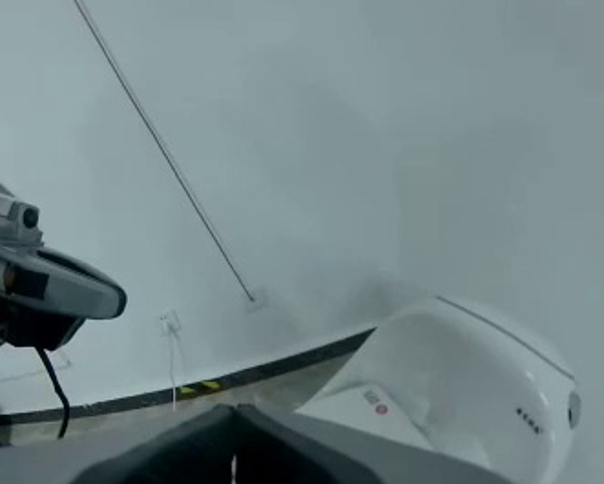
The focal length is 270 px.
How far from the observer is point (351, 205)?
3.331ft

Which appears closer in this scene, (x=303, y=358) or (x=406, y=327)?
(x=406, y=327)

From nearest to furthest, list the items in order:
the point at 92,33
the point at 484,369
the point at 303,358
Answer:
1. the point at 484,369
2. the point at 92,33
3. the point at 303,358

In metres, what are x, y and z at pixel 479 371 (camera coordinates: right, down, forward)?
(0.288, 0.194, 0.394)

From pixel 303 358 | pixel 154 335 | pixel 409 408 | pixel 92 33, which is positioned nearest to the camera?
pixel 409 408

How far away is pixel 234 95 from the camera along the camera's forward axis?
0.78 meters

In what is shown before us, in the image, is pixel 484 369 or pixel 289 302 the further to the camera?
pixel 289 302

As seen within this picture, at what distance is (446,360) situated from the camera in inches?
17.75

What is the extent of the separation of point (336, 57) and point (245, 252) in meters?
0.72

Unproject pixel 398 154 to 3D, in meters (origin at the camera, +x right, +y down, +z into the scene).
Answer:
(0.350, -0.311, 0.989)

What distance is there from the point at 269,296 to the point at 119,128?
0.78 metres

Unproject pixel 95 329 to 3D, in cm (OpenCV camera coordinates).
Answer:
(-80.7, 34.6, 86.6)

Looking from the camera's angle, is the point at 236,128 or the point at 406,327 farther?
the point at 236,128

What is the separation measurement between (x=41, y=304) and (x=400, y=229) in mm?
1102

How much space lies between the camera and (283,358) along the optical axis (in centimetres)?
113.7

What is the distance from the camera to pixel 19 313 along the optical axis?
0.471 ft

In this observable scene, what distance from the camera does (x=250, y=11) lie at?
71.2 centimetres

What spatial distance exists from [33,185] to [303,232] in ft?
3.16

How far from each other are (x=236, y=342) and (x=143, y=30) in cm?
115.4

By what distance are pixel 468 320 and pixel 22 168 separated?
1255mm

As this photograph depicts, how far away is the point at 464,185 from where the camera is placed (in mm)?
766

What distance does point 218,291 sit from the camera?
38.04 inches

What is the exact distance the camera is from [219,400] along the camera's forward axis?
1.04m
